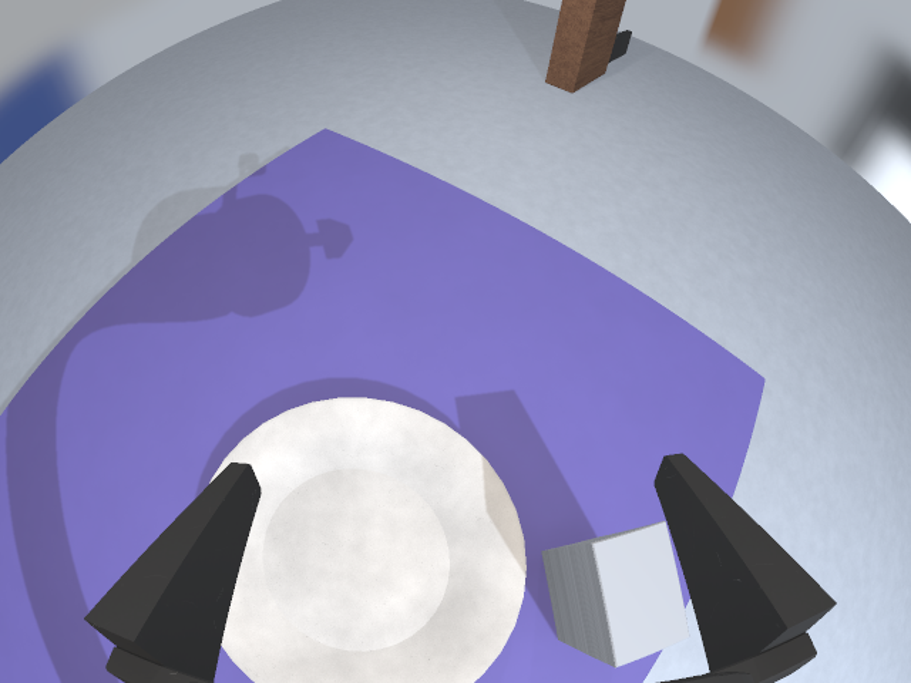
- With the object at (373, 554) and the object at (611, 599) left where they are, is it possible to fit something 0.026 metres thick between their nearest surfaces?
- nope
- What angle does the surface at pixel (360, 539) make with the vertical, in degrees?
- 90 degrees
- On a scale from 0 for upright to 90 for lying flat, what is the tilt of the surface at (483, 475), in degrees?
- 70 degrees
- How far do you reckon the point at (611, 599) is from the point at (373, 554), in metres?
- 0.166 metres
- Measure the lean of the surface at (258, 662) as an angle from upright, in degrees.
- 69 degrees
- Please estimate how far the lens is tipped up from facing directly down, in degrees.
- 31 degrees
